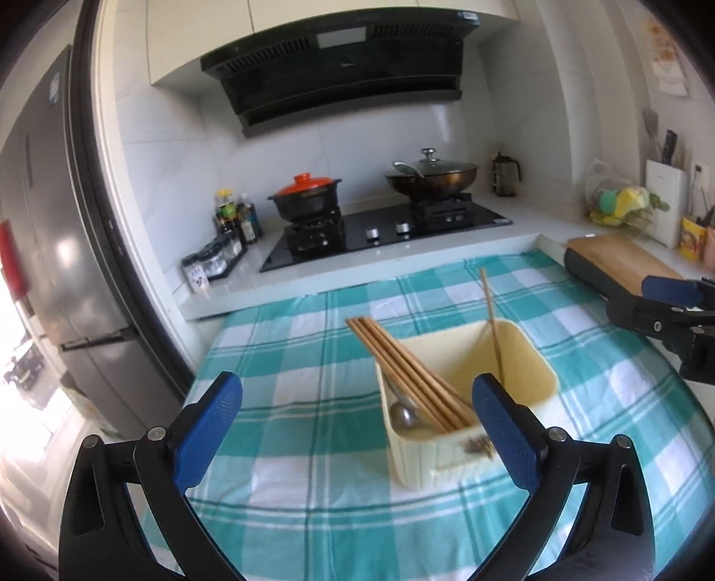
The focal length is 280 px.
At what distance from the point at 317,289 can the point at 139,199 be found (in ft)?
1.825

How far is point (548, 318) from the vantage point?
0.421m

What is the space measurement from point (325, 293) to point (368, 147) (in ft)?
2.320

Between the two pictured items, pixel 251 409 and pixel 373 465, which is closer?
pixel 373 465

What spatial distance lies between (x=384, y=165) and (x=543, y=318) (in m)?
0.893

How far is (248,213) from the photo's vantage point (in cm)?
103.6

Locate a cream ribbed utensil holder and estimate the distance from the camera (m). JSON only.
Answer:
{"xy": [452, 452], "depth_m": 0.194}

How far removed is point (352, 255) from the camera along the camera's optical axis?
0.712m

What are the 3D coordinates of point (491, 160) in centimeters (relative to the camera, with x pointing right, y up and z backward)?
(61.5, 60.9, -102.9)

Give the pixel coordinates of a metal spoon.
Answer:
(402, 414)

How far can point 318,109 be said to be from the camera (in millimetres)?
858

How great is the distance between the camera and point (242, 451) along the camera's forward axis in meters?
0.326

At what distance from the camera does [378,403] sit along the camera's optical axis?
36.9 centimetres

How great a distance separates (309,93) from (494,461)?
111.3cm

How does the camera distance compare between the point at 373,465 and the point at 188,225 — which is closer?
the point at 373,465

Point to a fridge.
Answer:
[58, 268]

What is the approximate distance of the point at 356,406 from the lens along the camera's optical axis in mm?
372

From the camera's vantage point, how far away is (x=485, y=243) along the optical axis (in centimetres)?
63.1

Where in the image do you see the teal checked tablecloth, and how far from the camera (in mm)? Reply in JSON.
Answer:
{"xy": [295, 358], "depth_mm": 491}

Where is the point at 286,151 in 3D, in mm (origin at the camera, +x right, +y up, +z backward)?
(-286, 597, -1010)

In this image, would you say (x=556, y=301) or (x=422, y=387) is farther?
(x=556, y=301)
